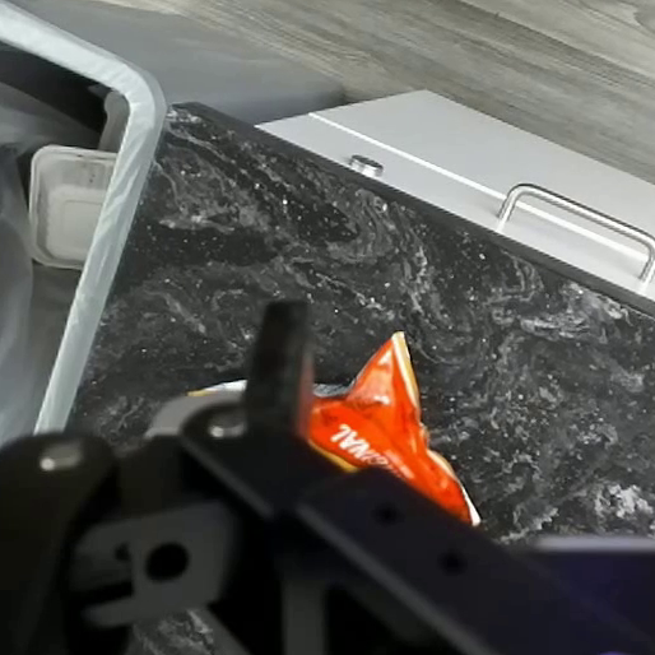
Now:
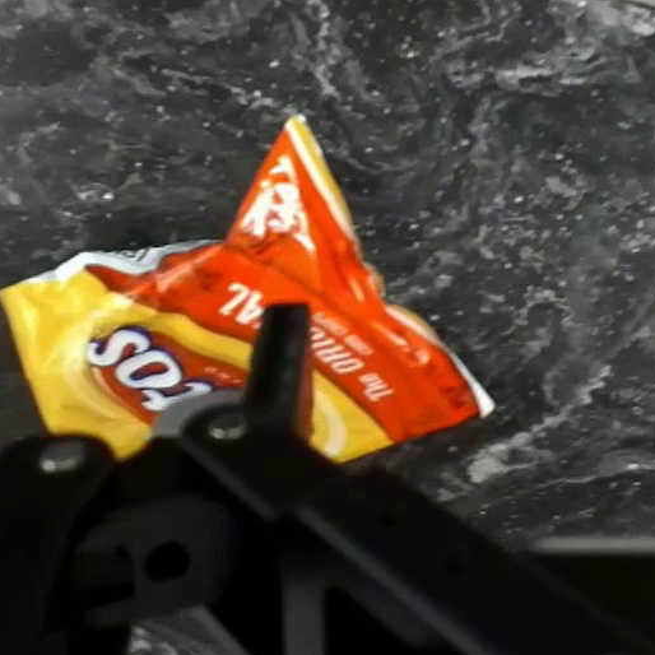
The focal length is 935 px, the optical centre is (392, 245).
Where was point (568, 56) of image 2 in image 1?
[567, 320]
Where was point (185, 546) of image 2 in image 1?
on the gripper
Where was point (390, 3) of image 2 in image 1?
[465, 266]
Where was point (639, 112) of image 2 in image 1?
[603, 361]
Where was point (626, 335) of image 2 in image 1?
[571, 492]
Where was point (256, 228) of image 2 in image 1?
[364, 395]
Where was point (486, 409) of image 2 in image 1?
[475, 521]
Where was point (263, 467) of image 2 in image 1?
on the gripper
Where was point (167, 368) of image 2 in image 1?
hidden
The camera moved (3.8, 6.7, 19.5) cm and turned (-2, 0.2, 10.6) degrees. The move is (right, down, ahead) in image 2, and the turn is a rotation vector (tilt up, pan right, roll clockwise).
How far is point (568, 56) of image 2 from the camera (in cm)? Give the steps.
Same point in image 1: (567, 320)
Lens distortion: small
Without the rotation = (567, 320) rotated by (2, -0.2, -10.6) degrees = (571, 254)
Shift in y = 254 - 56 = 198 px
Pixels from centre = 254 - 245 = 9 px
Depth = (focal length · move down - pixels from centre · move ahead) / shift = (935 · 6.7 - 9 · 19.5) / 198 = (6264.5 - 175.5) / 198 = 6089 / 198 = 30.8 cm
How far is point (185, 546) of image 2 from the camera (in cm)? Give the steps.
Same point in image 1: it moves with the camera, so can't triangulate
Depth ≈ 11.4 cm
